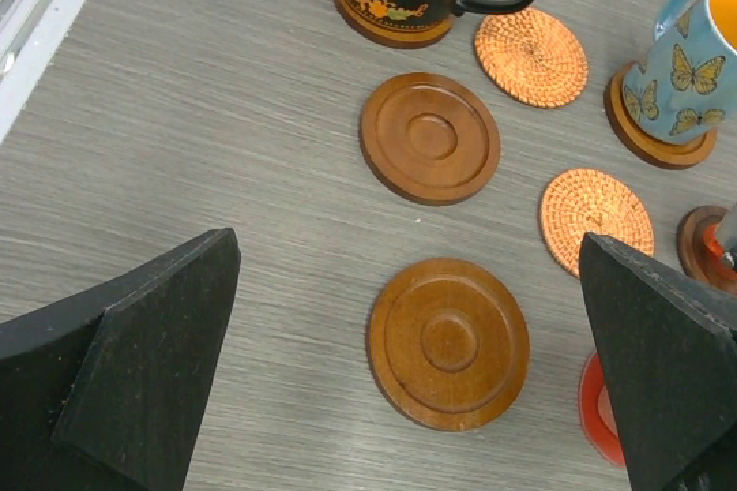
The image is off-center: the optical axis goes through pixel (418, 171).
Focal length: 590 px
What are the coordinates, in cm, of the blue mug in a camera-centered frame with axes x right, y down, z forward?
Answer: [21.7, -8.5, 41.3]
